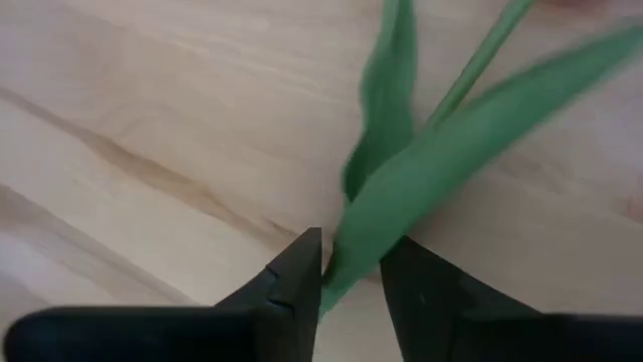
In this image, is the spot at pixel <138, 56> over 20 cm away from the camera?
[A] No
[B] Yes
[A]

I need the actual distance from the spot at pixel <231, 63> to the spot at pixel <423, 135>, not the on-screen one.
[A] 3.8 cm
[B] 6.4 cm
[B]

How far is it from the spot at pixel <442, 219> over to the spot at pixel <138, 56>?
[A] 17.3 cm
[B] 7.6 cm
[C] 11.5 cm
[C]

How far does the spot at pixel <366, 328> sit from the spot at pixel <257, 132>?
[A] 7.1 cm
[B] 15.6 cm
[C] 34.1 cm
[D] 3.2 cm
[A]

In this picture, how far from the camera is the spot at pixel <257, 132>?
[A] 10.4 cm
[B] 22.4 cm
[A]

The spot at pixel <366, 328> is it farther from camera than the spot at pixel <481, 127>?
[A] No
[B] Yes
[B]

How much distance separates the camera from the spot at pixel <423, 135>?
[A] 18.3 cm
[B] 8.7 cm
[B]

